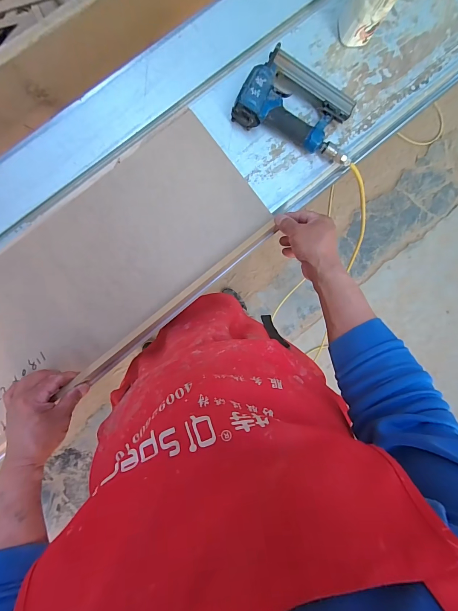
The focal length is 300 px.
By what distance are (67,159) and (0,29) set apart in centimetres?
103.6

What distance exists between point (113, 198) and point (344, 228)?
132.9 centimetres

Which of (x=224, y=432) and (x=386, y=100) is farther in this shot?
(x=386, y=100)

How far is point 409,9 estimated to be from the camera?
595 mm

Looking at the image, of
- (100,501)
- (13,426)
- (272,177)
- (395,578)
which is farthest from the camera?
(272,177)

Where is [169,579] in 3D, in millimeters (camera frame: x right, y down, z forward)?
(-36, 167, 183)

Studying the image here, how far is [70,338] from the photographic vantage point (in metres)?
0.53

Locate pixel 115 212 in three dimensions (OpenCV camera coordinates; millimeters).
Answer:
(-201, -164, 531)

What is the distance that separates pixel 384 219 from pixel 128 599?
174.8cm

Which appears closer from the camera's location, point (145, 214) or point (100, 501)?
point (100, 501)

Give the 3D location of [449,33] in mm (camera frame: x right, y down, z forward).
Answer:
(446, -551, 606)

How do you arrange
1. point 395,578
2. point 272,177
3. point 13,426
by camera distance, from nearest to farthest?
point 395,578 < point 13,426 < point 272,177

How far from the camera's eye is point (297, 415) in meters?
0.34

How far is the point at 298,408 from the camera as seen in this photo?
0.34 meters

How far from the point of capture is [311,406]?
0.36m

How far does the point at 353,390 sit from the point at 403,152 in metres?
1.66

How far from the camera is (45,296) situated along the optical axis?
0.53 meters

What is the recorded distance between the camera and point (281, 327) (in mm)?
1511

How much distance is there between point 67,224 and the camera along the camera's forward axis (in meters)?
0.53

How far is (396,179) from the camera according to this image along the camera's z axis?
1.58 meters

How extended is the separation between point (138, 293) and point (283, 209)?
325 mm

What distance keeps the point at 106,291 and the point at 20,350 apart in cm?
17.8

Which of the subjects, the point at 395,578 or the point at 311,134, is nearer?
the point at 395,578
